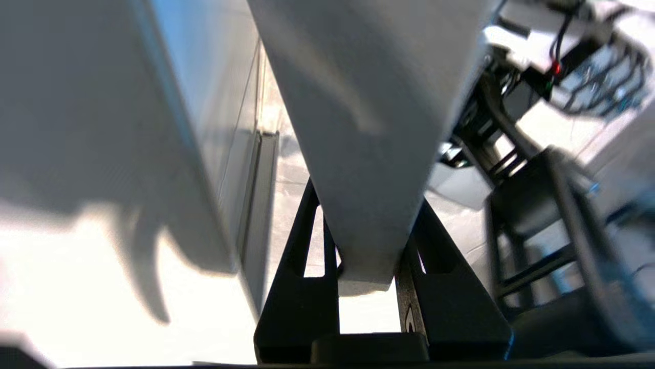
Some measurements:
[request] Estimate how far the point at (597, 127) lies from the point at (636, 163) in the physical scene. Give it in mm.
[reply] 250mm
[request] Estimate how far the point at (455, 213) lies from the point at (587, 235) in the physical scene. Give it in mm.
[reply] 864mm
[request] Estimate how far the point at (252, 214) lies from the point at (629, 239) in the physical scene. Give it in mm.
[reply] 1576mm
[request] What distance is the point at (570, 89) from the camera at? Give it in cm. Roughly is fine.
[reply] 67cm
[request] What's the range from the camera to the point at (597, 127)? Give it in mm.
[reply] 1041mm
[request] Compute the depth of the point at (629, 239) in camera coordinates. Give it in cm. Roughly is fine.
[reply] 138cm
